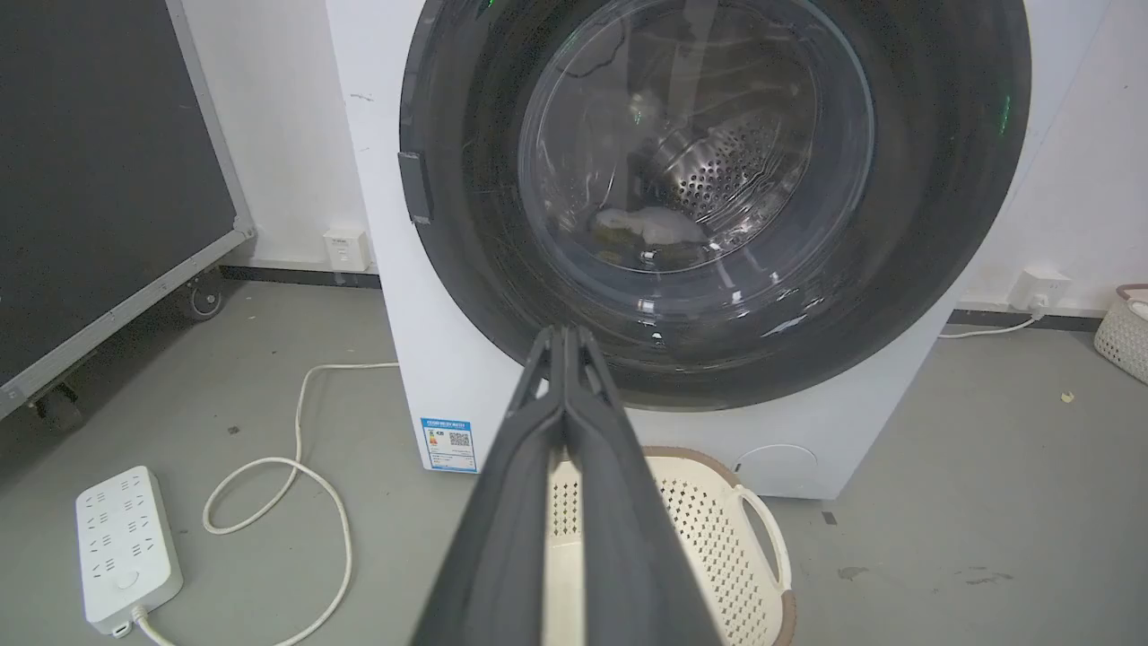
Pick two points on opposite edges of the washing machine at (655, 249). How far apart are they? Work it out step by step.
True size ≈ 57.2 cm
Opposite edges: (374, 249), (977, 249)
Apparent size = 977 - 374 = 603 px
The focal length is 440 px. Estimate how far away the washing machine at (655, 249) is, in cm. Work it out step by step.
Distance = focal length × true size / apparent size = 440 × 57.2 / 603 = 41.7 cm
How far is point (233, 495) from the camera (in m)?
0.648
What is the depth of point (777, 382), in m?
0.461
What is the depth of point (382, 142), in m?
0.396
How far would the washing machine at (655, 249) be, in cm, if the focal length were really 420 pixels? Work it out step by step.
Distance = focal length × true size / apparent size = 420 × 57.2 / 603 = 39.8 cm
